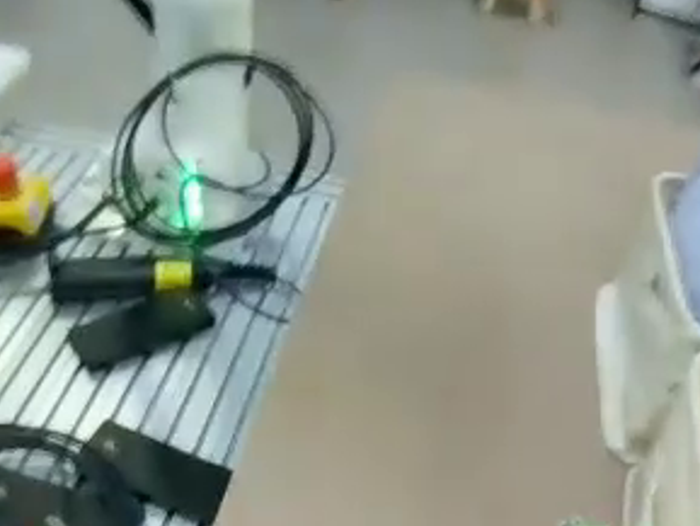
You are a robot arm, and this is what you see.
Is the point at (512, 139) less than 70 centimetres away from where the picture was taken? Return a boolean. False
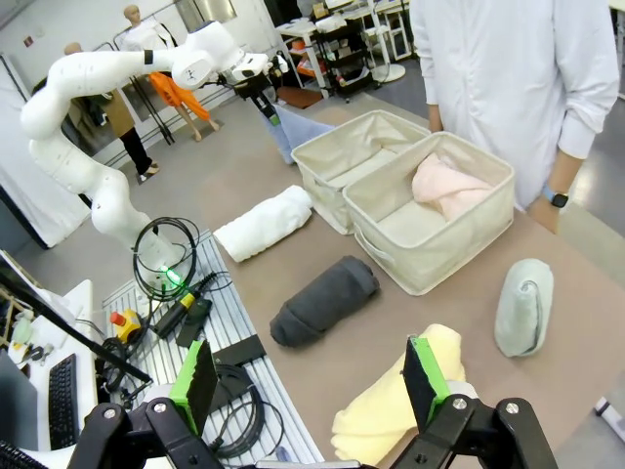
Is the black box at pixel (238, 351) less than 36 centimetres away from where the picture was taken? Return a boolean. False
